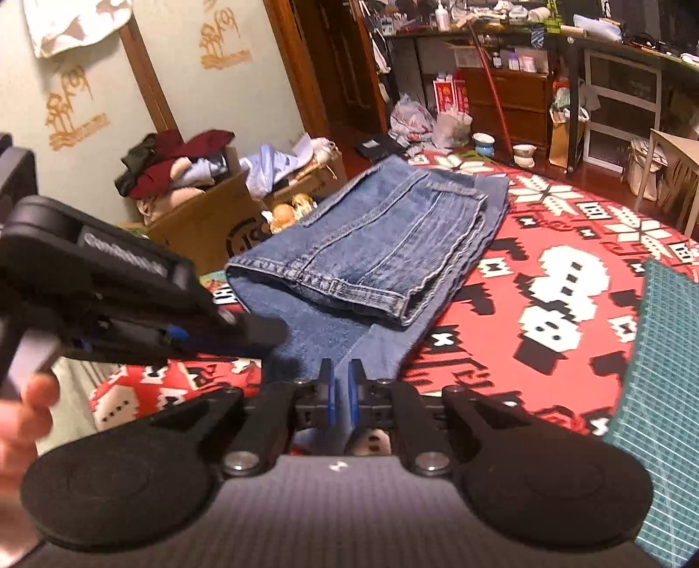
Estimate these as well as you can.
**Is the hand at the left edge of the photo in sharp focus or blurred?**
Somewhat blurred

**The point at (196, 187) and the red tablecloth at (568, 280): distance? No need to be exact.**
Approximately 115 cm.

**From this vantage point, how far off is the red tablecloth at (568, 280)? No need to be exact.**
Approximately 24 cm.

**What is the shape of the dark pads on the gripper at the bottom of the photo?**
The dark pads are rounded, roughly like discs.

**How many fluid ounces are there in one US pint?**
16 US fluid ounces

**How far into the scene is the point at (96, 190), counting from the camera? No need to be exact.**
Estimated at 104 cm.

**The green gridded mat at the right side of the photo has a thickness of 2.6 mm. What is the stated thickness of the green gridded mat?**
The stated thickness of the green gridded mat is 2.6 mm.

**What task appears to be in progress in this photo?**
A denim garment appears to be being folded or handled on a patterned cloth.

